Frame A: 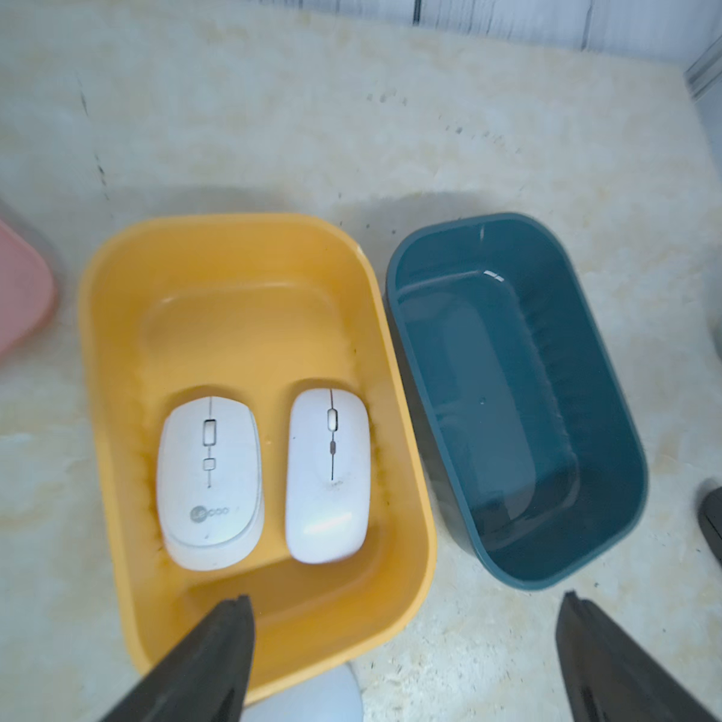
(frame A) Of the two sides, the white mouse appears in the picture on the left.
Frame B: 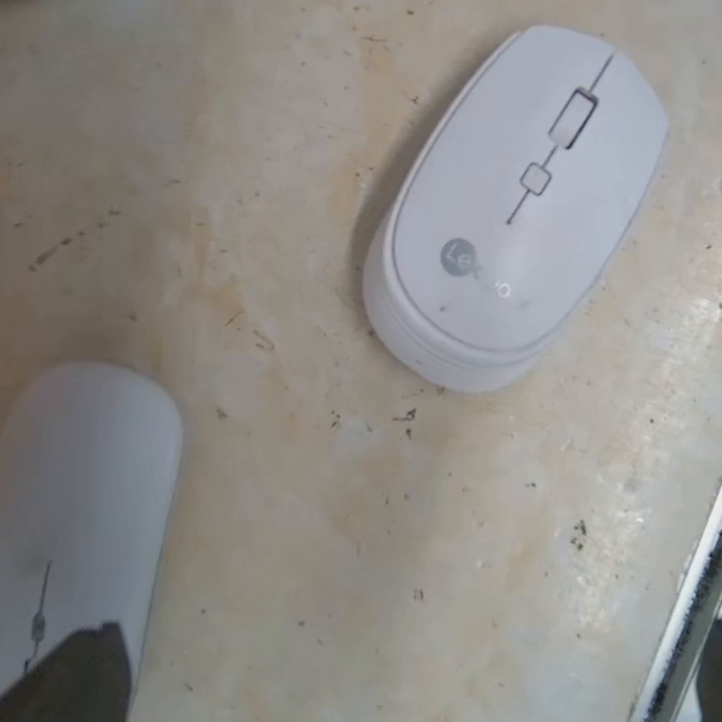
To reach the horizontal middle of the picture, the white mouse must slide left.
